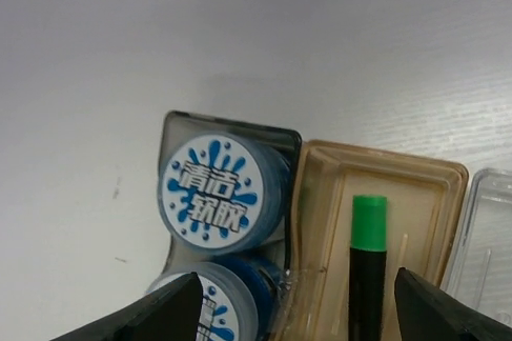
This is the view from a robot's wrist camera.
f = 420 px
**How far sideways must you move the gripper to be aligned with the marker @ (x=369, y=207) in centimetres? Return JSON. Positive means right.**
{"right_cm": 3.9}

